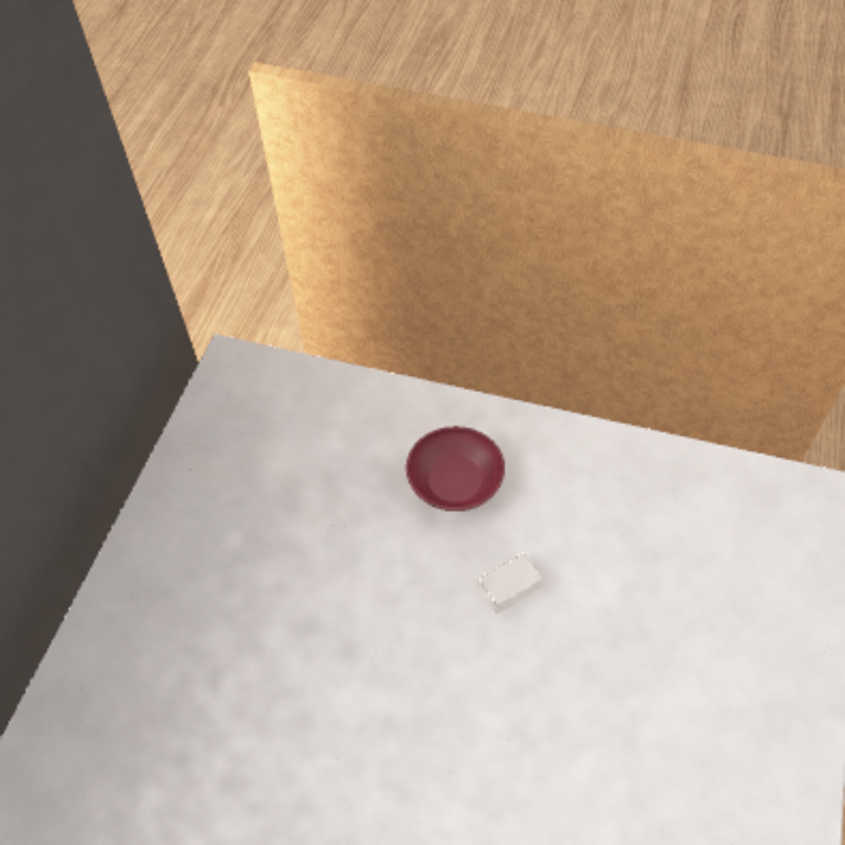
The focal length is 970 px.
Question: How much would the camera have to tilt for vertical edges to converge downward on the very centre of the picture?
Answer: 36 deg.

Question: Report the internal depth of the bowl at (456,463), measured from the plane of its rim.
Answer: 0.027 m.

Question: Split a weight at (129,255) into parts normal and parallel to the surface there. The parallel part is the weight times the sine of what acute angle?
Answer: 90 deg.

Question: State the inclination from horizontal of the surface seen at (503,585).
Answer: 1 deg.

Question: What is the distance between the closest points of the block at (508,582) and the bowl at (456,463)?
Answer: 0.074 m.

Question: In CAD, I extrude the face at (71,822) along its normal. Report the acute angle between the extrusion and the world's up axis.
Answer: 0 deg.

